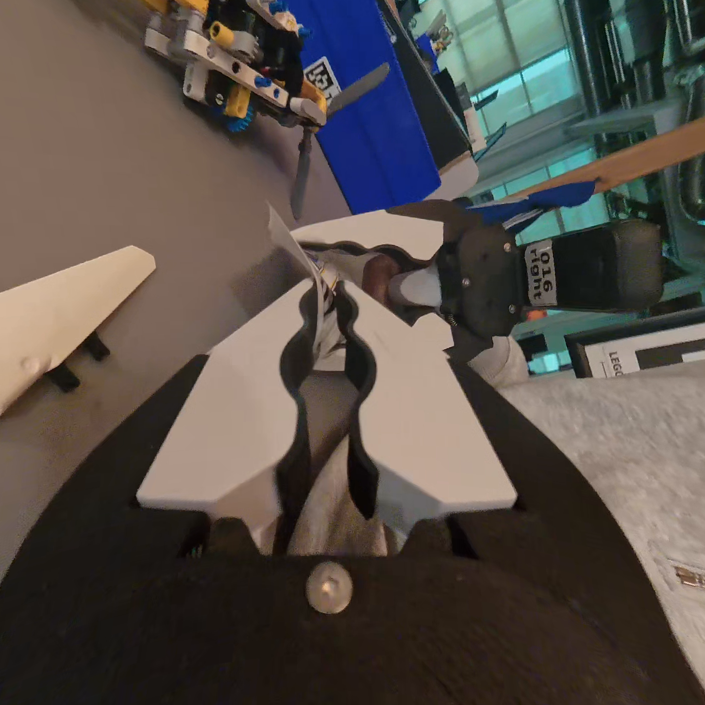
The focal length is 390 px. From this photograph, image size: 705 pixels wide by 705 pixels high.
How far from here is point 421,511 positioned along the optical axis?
69mm

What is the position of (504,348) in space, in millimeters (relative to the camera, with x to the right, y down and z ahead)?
(131, -6, 346)

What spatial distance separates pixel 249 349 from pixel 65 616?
5.8cm

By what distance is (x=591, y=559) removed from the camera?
0.061m

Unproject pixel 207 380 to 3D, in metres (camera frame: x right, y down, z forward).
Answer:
(-0.033, 0.006, 0.088)

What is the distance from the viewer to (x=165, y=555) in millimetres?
58

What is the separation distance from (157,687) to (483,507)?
0.161 feet

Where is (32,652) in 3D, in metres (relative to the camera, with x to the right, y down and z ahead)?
(-0.039, 0.036, 0.049)

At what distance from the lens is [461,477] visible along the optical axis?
0.233ft

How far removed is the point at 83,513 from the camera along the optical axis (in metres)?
0.063

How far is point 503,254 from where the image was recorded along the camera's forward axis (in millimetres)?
253

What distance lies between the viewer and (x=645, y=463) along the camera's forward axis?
0.231 meters

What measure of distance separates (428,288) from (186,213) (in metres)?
0.146

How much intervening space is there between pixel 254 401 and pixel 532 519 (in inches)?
2.15

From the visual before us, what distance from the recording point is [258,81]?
0.200m

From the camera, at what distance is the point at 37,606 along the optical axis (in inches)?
2.08

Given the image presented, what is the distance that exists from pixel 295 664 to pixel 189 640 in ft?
0.042
